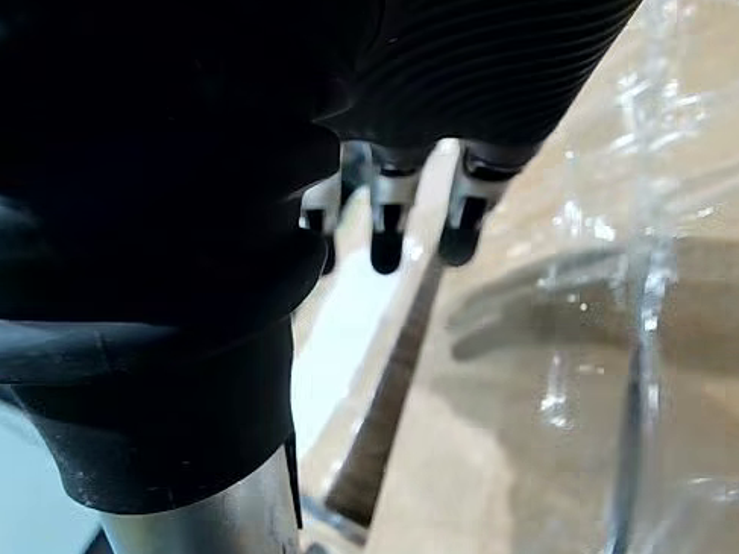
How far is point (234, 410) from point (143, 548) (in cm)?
3.0

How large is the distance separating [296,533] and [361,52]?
85 millimetres

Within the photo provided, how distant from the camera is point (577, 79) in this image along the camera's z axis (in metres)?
0.079

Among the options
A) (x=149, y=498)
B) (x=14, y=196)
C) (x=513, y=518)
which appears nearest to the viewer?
(x=14, y=196)

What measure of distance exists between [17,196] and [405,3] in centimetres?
5.0

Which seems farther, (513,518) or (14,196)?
(513,518)

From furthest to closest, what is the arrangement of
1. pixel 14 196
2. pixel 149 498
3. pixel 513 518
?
pixel 513 518 → pixel 149 498 → pixel 14 196

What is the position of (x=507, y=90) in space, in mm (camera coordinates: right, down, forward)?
(21, -29, 77)

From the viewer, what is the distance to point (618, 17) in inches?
2.67

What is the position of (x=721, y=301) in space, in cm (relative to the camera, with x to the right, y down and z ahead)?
(8.2, 0.6, 11.5)

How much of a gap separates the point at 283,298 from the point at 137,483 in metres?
0.035

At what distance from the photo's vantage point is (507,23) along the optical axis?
6.5 centimetres

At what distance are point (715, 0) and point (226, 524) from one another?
0.693 ft

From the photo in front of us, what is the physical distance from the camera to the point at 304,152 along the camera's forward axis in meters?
0.057

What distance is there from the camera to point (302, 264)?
6.3cm

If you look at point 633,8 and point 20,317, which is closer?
point 20,317

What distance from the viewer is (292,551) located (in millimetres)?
85

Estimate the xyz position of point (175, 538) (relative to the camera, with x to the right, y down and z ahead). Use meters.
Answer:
(-0.030, 0.041, 0.066)

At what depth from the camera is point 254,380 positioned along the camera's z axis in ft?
0.211

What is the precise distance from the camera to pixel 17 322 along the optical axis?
0.160ft

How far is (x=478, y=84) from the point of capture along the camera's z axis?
2.99 inches

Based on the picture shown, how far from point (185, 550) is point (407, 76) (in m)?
0.084

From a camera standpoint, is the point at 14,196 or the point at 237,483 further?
the point at 237,483
